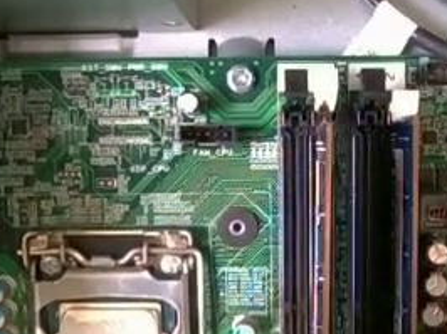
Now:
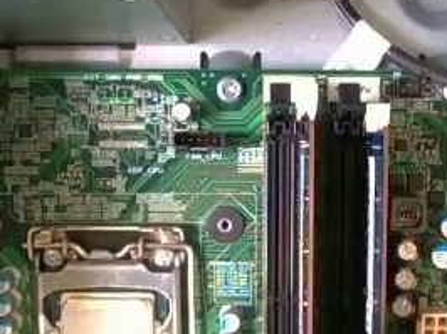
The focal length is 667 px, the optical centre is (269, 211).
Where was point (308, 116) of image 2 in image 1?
[327, 106]
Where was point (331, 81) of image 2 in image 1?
[352, 67]
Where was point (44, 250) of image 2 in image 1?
[40, 257]
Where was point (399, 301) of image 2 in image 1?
[429, 309]
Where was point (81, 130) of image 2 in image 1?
[79, 125]
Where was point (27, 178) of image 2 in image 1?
[22, 179]
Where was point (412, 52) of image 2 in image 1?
[440, 35]
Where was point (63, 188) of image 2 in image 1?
[60, 189]
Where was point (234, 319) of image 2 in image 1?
[248, 330]
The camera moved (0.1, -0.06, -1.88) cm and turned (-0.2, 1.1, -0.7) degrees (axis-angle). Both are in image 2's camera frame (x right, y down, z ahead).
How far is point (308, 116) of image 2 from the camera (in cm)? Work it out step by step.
In image 1: (327, 106)
Lens distortion: small
With the camera's turn undone = (327, 106) rotated by (0.2, -1.1, 0.7) degrees = (315, 104)
Shift in y = 104 - 116 = -12 px
Pixels from centre = 104 - 211 = -107 px
Depth = (focal length × move down - pixels from centre × move ahead) / shift = (667 × (-0.06) - (-107) × (-1.88)) / (-12) = (-40.02 - 201.16) / (-12) = -241.18 / (-12) = 20.1 cm
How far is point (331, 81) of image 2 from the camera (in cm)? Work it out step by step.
In image 1: (352, 67)
Lens distortion: small
With the camera's turn undone = (352, 67) rotated by (0.2, -1.1, 0.7) degrees = (341, 66)
Shift in y = 66 - 81 = -15 px
Pixels from centre = 66 - 211 = -145 px
Depth = (focal length × move down - pixels from centre × move ahead) / shift = (667 × (-0.06) - (-145) × (-1.88)) / (-15) = (-40.02 - 272.6) / (-15) = -312.62 / (-15) = 20.8 cm
